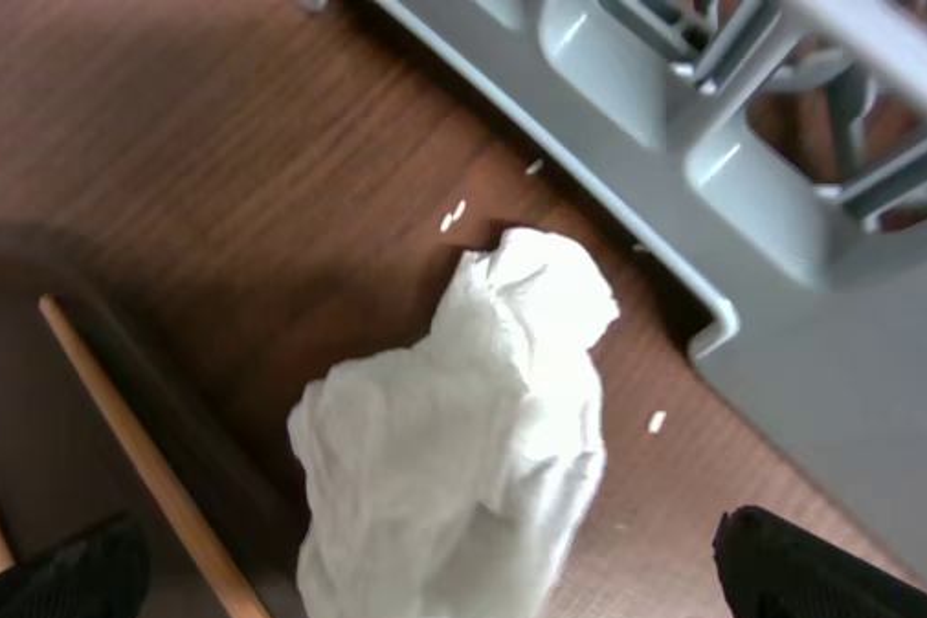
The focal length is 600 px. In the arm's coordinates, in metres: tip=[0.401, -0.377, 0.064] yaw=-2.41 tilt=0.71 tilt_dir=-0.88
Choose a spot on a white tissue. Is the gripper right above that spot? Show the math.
White tissue: at (450, 450)
Going straight down, the gripper lands at: (425, 526)
Error right in the image: about 0.006 m
Error up in the image: about 0.016 m
Image right, in the arm's axes = (cos(yaw), sin(yaw)) = (cos(-2.41), sin(-2.41)) = (-0.744, -0.668)
Image up, in the arm's axes = (-sin(yaw), cos(yaw)) = (0.668, -0.744)
Move = error right * image right + error up * image up = 0.006 * (-0.744, -0.668) + 0.016 * (0.668, -0.744) = (0.006, -0.016) m
Target = tip + move = (0.401, -0.377) + (0.006, -0.016) = (0.407, -0.393) m
Distance to move = sqrt(0.006^2 + (-0.016)^2) = 0.017 m
Lined up (within 0.02 m)? 0.017 < 0.02, so yes
